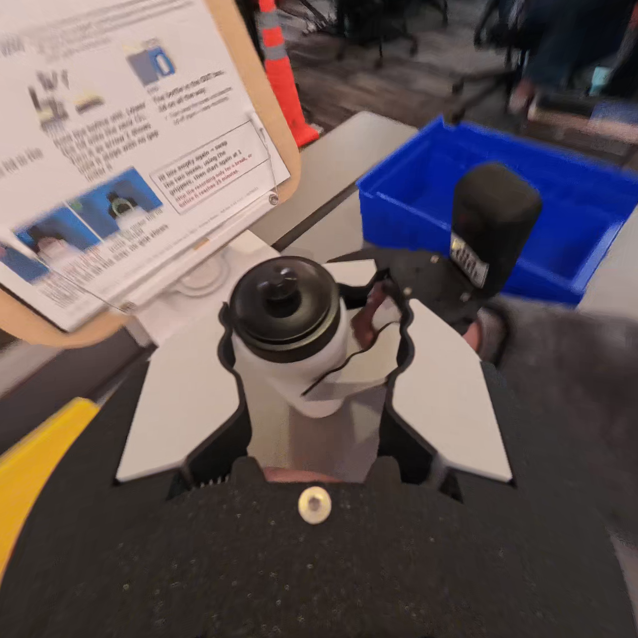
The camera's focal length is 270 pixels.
the lid at column 283, row 303-to-bottle at column 276, row 372 depth gap ... 1.0 inches
camera range gap the point at column 426, row 17 over the orange cone at column 279, row 69 ... 48.8 inches
closer to camera (the blue bin at column 564, row 229 vs the point at column 489, row 191) ... the point at column 489, row 191
